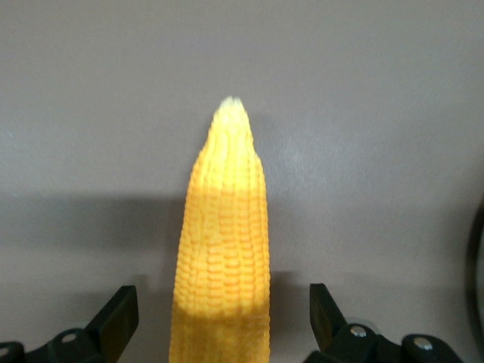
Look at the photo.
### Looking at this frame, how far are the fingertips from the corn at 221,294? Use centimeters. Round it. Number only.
3

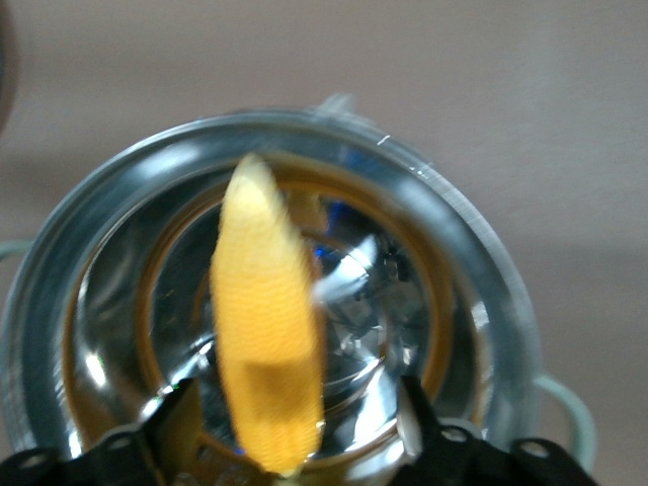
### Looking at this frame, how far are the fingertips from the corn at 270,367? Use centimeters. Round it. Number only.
3

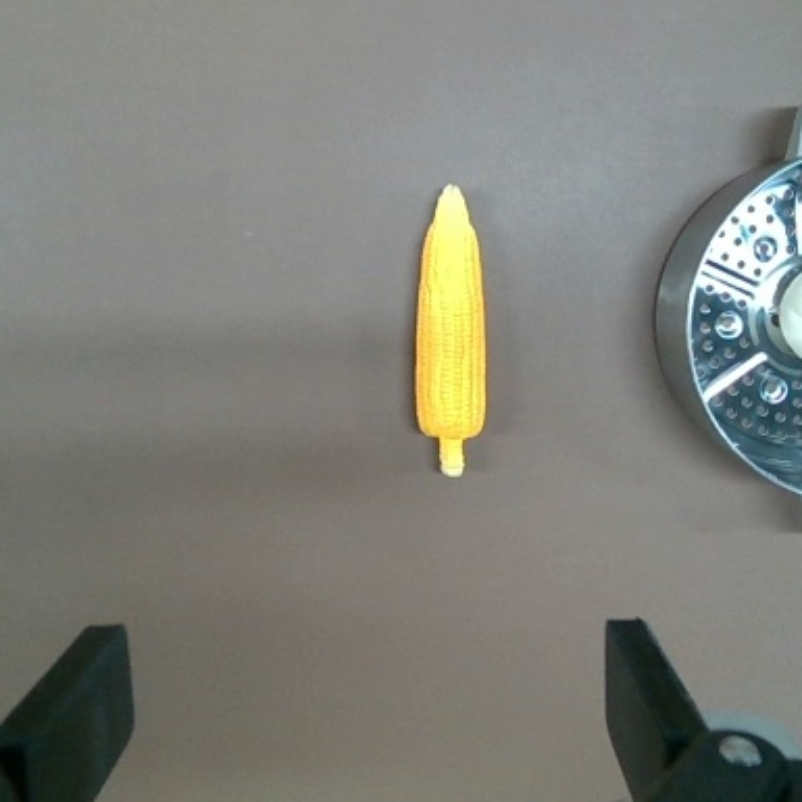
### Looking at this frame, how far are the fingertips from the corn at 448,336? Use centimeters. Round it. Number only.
40

